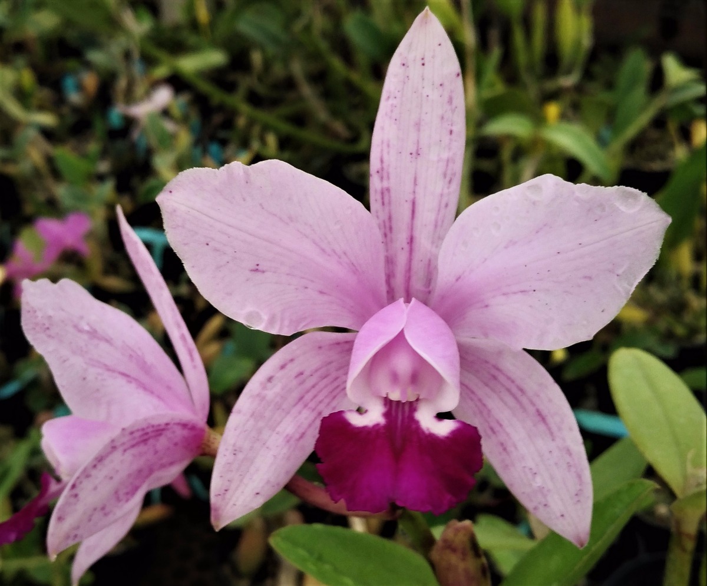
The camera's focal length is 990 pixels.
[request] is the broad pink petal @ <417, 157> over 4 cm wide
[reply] No
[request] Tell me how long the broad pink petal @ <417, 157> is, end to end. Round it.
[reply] 6 cm
